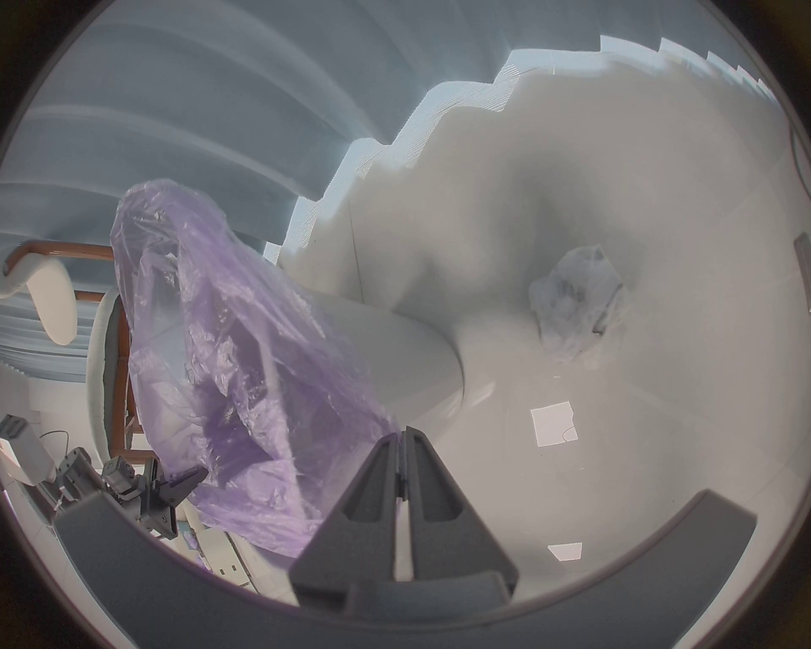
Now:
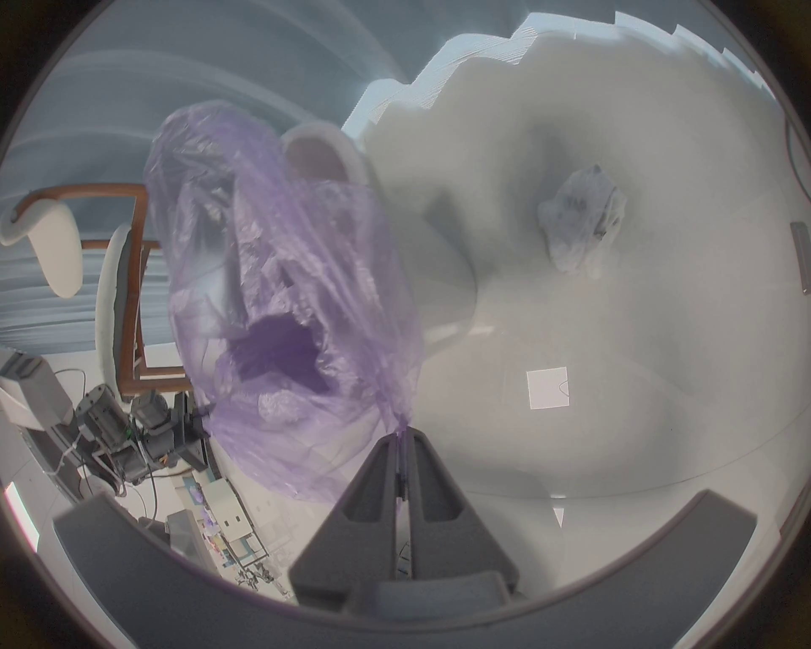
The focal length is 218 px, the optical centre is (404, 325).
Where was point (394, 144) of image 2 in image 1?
[379, 209]
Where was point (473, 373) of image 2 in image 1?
[463, 458]
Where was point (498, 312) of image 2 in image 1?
[487, 399]
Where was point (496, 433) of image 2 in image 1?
[488, 515]
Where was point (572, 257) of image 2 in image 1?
[567, 350]
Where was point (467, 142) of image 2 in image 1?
[453, 209]
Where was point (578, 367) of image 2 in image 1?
[572, 456]
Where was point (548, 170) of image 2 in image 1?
[541, 240]
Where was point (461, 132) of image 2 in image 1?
[447, 197]
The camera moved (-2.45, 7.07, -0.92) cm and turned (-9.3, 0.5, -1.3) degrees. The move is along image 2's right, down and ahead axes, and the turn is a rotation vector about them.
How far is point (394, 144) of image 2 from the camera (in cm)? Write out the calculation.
Same point in image 1: (379, 209)
Lens distortion: too large to triangulate
Depth by eye ≈ 33.9 cm
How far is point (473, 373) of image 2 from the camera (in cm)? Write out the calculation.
Same point in image 1: (463, 458)
Lens distortion: too large to triangulate
Depth by eye ≈ 30.4 cm
